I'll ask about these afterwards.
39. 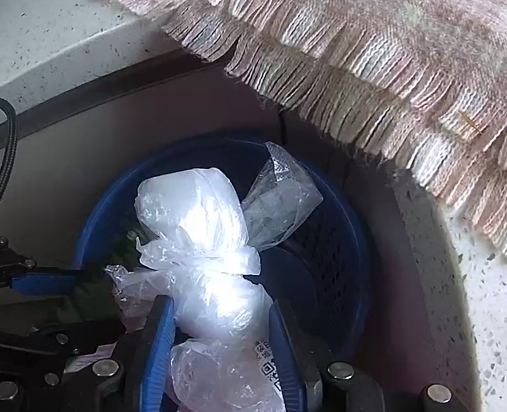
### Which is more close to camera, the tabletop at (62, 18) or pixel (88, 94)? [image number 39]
The tabletop at (62, 18)

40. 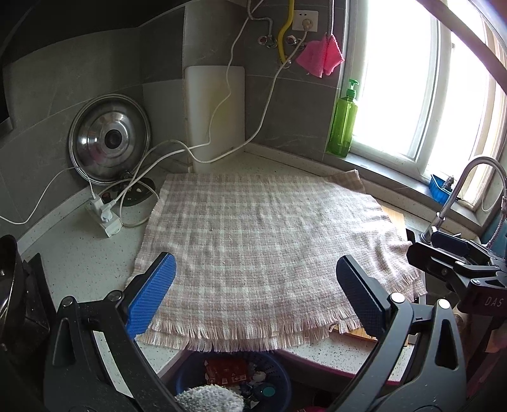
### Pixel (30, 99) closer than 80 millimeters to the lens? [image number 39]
Nope

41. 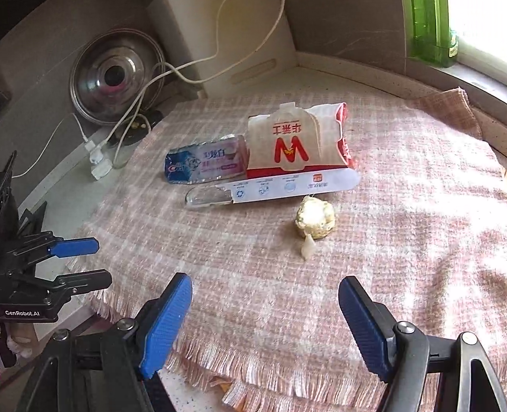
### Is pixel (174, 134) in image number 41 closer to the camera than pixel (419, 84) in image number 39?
Nope

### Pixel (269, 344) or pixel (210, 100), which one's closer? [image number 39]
Pixel (269, 344)

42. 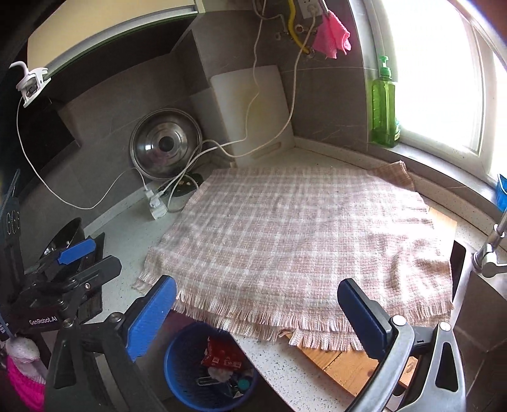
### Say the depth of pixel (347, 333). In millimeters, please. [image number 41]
163 millimeters

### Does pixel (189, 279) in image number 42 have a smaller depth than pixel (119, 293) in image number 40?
Nope

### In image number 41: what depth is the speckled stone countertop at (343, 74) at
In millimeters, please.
483 millimeters

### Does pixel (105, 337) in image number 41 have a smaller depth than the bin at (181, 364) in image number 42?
Yep

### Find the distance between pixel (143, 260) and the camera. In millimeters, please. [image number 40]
345 millimeters

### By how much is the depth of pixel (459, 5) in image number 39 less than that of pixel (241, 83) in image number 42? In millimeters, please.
412 millimeters

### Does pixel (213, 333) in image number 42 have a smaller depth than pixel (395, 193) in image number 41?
Nope

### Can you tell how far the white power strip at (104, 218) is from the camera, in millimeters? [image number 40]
384 millimeters

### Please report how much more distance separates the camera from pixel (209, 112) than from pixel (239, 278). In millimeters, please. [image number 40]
204 millimeters

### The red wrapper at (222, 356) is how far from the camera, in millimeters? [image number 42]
451 millimeters

